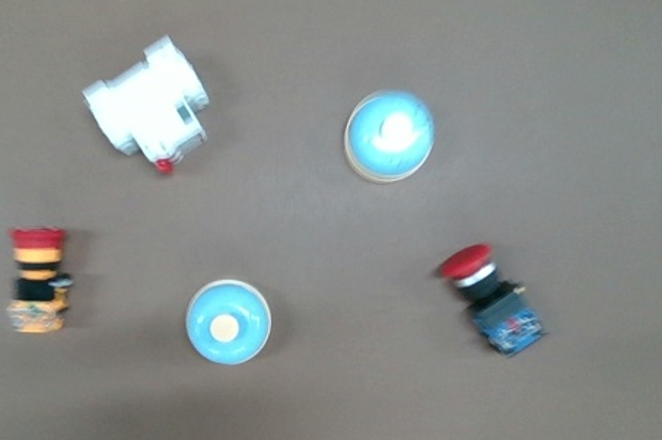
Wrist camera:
Operator: Which way, left or right in the camera's view, would the white breaker move if kicked on the side turned away from the red-capped button at column 465, row 262? Format: JSON
Robot: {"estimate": "right"}
Operator: If this photo were printed on thin paper and held up to a light, would the white breaker look to the right or left of the red-capped button at column 465, row 262 when seen from the front? Format: JSON
Robot: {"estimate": "left"}
Operator: In OpenGL-style texture coordinates with v = 0 at the bottom of the image, which has the smaller v, the red-capped button at column 465, row 262 or the white breaker? Format: JSON
Robot: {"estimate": "the red-capped button"}
